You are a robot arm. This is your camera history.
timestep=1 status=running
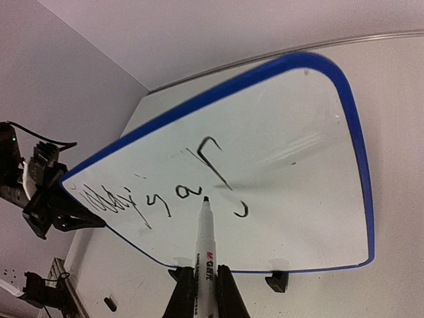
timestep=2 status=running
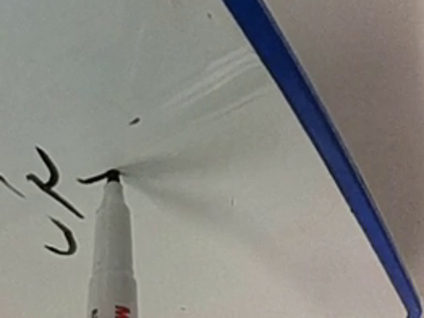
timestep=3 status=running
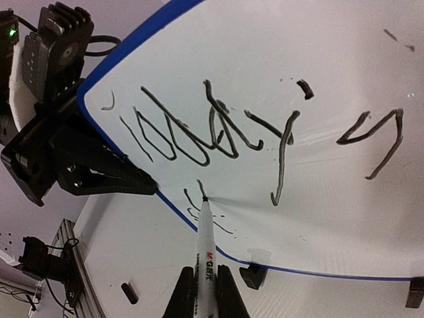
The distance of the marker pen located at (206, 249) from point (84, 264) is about 504 millimetres.
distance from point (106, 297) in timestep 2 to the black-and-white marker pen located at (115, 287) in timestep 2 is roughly 4 millimetres
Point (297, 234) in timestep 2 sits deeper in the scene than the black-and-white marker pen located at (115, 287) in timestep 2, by 53 millimetres.
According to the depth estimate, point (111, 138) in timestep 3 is 137 millimetres from the camera.
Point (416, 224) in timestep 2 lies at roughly 252 millimetres from the camera.
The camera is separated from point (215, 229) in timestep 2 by 158 millimetres.
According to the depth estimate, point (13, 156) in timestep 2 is 135 millimetres from the camera.
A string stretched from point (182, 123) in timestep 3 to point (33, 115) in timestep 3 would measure 123 millimetres.
